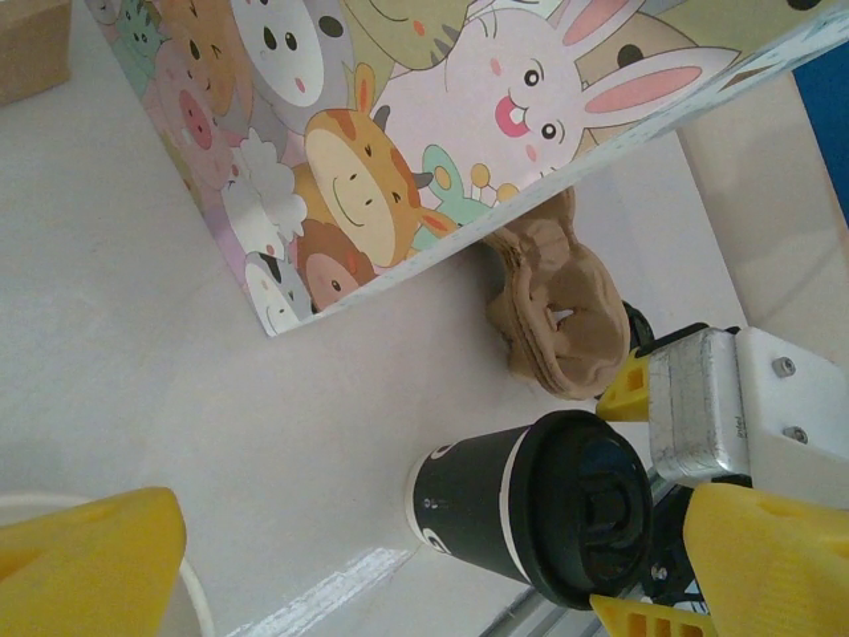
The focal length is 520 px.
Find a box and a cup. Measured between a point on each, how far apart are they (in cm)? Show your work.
Box: at (349, 140), depth: about 17.6 cm
Cup: at (544, 503), depth: about 22.1 cm
Gap across the image: about 15.9 cm
Depth gap = 22.1 - 17.6 = 4.5 cm
Straight-line distance = sqrt(gap across the image^2 + depth gap^2) = sqrt(15.9^2 + 4.5^2) = 16.5 cm
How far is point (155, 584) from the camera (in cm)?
8.6
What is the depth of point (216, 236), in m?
0.28
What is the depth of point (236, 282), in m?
0.28
